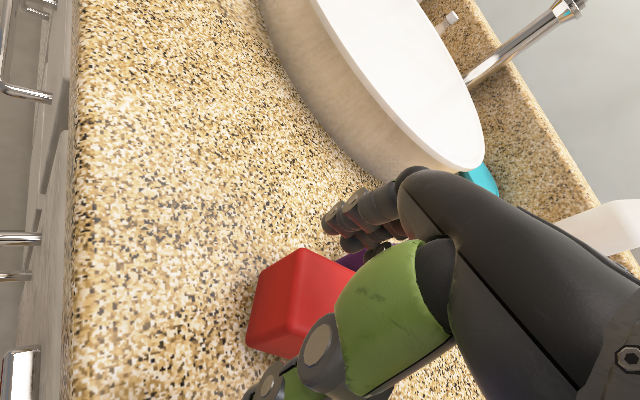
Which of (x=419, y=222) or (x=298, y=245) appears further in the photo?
(x=298, y=245)

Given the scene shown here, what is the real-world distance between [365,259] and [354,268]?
8.6cm

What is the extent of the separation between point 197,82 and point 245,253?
0.173m

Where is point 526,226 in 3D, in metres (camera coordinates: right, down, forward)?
(0.047, 0.006, 0.078)

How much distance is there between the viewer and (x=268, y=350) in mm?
238

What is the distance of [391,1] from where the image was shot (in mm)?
566

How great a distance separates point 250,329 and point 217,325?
0.89 inches

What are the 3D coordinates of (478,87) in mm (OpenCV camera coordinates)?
(342, -243, 741)

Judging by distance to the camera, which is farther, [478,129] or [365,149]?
[478,129]

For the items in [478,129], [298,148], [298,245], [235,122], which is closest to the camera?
[298,245]

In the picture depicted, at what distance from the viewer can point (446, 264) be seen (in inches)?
3.28

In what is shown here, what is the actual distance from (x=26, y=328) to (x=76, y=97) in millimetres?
427

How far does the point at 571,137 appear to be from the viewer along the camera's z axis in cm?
104.1

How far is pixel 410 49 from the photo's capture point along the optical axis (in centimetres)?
51.0

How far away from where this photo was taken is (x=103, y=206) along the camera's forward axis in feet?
0.734

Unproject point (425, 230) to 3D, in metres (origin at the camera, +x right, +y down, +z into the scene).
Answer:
(0.031, 0.009, 0.100)

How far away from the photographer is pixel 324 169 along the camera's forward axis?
0.392m

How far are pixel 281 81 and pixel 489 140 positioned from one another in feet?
1.637

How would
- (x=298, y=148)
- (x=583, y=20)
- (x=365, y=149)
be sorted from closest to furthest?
(x=298, y=148) → (x=365, y=149) → (x=583, y=20)

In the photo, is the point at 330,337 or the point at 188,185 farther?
the point at 188,185

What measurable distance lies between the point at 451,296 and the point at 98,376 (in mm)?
196

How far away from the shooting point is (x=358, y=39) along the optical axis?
39.7cm

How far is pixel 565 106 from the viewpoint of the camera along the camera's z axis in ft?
3.471
